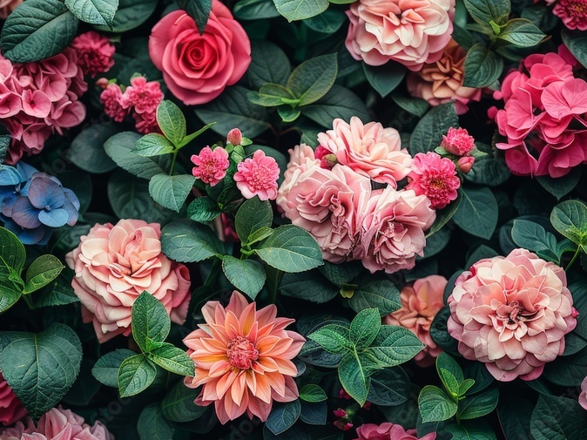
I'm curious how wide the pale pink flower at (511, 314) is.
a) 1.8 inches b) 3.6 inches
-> b
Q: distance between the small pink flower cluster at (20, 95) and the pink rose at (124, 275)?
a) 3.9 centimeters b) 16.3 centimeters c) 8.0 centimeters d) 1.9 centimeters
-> b
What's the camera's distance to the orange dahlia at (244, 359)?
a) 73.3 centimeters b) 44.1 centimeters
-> a
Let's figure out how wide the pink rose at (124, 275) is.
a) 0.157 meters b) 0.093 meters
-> b
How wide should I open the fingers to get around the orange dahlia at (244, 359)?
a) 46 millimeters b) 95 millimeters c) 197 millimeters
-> b
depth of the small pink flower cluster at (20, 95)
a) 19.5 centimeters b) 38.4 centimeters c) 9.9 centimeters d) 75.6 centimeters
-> d
